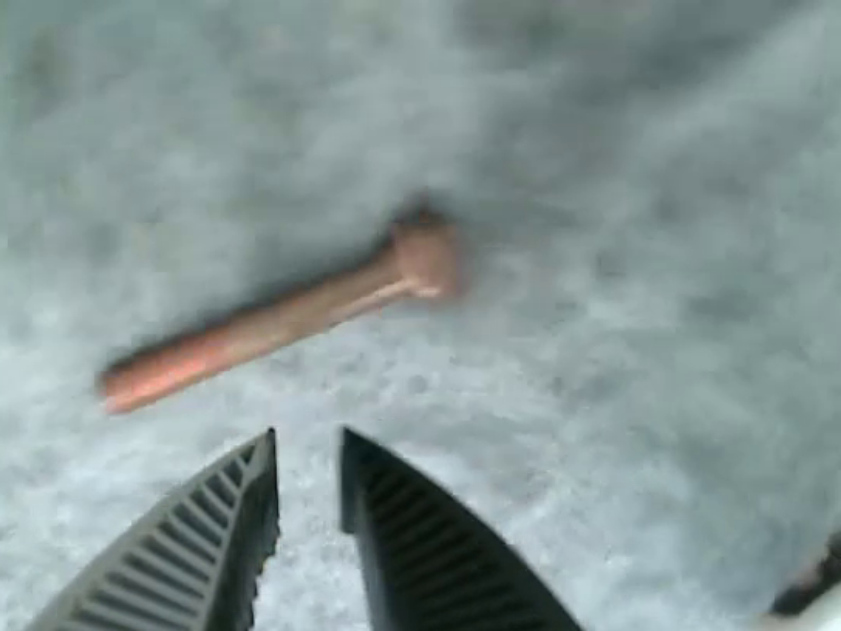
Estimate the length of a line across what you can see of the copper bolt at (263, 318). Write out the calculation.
True size ≈ 7.4 cm
Edges: (102, 376), (455, 250)
Apparent size = √((455 − 102)² + (376 − 250)²) = 375 px
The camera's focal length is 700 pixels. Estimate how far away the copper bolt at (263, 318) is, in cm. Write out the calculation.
Distance from the camera = focal length × true size ÷ apparent size = 700 × 7.4 ÷ 375 = 13.8 cm
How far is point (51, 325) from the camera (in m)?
0.13
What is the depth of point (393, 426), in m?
0.16
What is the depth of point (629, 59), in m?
0.12
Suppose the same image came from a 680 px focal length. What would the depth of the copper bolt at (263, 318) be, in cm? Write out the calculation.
Distance from the camera = focal length × true size ÷ apparent size = 680 × 7.4 ÷ 375 = 13.4 cm
